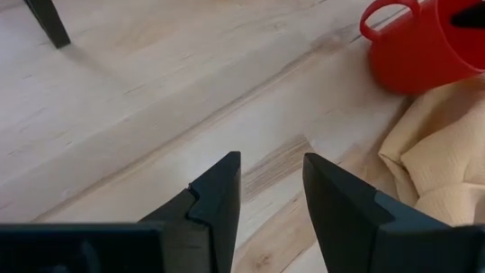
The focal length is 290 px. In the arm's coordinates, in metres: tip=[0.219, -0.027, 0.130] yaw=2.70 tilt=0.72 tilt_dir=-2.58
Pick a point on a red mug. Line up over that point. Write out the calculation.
Red mug: pixel (427, 53)
Spot straight below the gripper: (184, 176)
Error right in the image ≈ 0.206 m
Error up in the image ≈ 0.112 m
Image right, in the arm's axes = (cos(yaw), sin(yaw)) = (cos(2.70), sin(2.70)) = (-0.904, 0.427)
Image up, in the arm's axes = (-sin(yaw), cos(yaw)) = (-0.427, -0.904)
Move = error right × image right + error up × image up = 0.206 × (-0.904, 0.427) + 0.112 × (-0.427, -0.904) = (-0.234, -0.013) m
Goal = tip + move = (0.219, -0.027) + (-0.234, -0.013) = (-0.015, -0.040) m
Distance to move = √((-0.234)² + (-0.013)²) = 0.234 m
Lined up before moving (within 0.02 m)? 0.234 ≥ 0.02, so no
